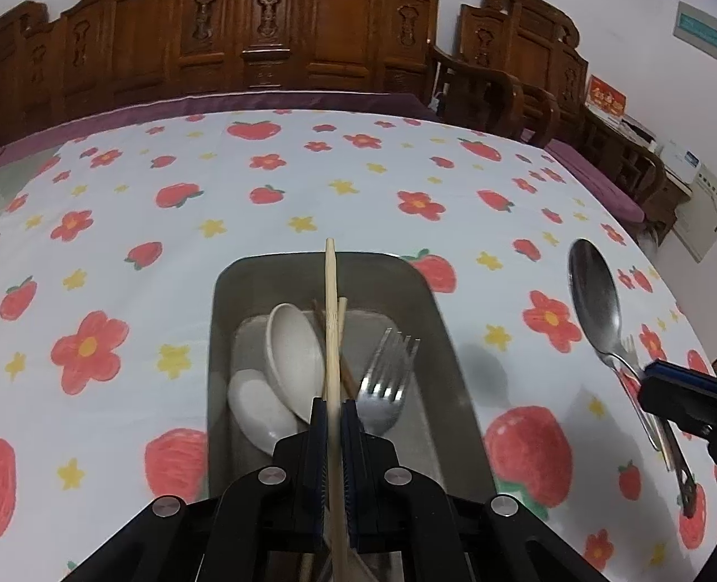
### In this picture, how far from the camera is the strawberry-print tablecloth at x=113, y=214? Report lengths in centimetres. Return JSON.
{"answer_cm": 28}

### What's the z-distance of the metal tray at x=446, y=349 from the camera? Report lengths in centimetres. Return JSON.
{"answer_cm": 17}

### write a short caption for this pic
A black gripper holds a wooden chopstick over a grey tray on a strawberry-print tablecloth.

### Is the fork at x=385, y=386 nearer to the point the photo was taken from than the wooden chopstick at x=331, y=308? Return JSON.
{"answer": false}

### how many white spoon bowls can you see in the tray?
two white spoon bowls

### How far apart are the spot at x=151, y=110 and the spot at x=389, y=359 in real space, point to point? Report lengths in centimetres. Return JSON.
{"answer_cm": 107}

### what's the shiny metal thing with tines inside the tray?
It's a fork.

